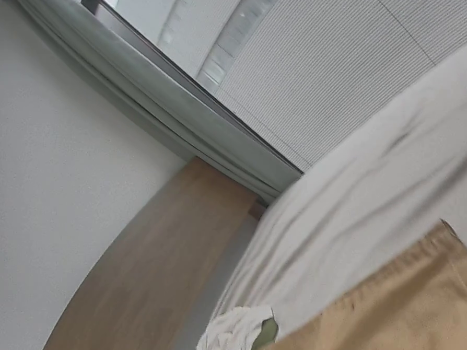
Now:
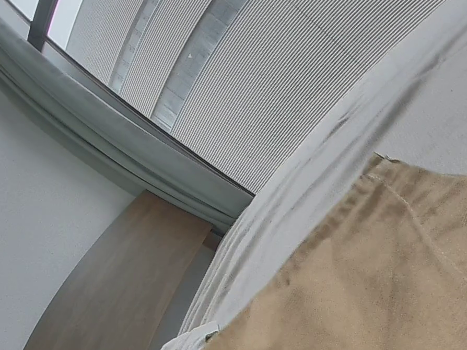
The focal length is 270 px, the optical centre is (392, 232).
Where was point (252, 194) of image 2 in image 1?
[300, 172]
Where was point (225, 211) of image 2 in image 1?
[272, 184]
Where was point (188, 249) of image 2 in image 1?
[234, 218]
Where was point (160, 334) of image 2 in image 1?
[202, 295]
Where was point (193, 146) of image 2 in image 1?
[246, 119]
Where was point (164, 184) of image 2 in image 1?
[216, 153]
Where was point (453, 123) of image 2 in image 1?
out of view
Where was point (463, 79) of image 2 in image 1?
out of view
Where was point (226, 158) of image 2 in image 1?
[277, 134]
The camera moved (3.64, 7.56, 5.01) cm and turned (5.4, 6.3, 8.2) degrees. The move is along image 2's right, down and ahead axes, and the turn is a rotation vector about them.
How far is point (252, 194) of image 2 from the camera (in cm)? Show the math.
Match in image 1: (300, 172)
Lens distortion: too large to triangulate
Estimated depth ~ 119.1 cm
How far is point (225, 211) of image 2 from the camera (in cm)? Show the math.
Match in image 1: (272, 184)
Lens distortion: too large to triangulate
Estimated depth ~ 114.0 cm
